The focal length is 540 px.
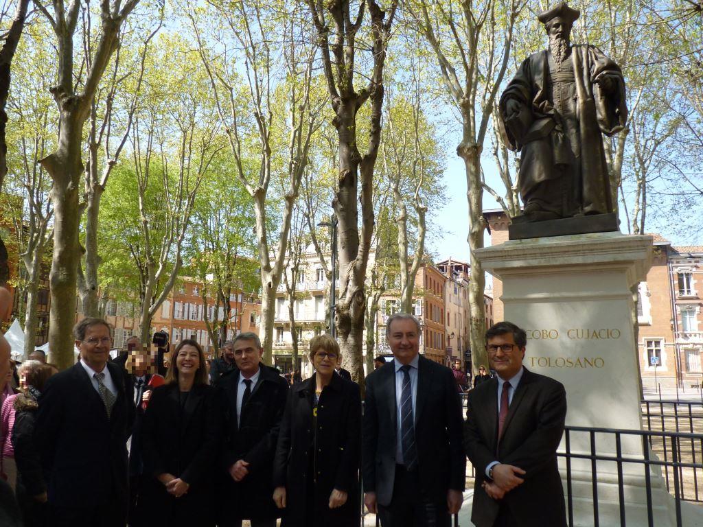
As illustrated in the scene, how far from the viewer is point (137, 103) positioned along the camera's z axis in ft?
58.0

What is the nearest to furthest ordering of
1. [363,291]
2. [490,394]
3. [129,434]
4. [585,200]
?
[490,394] → [129,434] → [585,200] → [363,291]

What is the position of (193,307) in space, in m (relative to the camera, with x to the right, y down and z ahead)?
(-18.99, 5.23, 65.12)

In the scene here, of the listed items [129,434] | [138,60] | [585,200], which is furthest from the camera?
[138,60]

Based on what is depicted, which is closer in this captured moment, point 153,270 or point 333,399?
point 333,399

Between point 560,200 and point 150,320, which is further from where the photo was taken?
point 150,320

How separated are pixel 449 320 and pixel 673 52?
5729cm

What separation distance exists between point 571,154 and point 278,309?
5789 centimetres

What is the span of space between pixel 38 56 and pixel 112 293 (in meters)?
20.0

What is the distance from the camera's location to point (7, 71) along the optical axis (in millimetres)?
7301

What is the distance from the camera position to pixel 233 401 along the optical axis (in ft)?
14.6

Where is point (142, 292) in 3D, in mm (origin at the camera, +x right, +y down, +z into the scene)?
(-11049, 1542, 28688)

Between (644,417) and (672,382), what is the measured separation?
35.2 m

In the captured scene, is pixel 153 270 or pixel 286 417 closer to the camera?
pixel 286 417

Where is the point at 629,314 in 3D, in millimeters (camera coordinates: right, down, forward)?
(2520, 464, 4926)

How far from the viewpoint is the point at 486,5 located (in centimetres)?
1202

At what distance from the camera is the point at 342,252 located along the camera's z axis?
30.5ft

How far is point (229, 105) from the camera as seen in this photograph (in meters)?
19.4

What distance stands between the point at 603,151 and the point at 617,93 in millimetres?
613

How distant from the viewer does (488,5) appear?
1177 centimetres

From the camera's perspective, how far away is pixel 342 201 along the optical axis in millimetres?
9180

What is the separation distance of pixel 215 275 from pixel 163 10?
23358 millimetres

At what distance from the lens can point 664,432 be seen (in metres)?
3.50
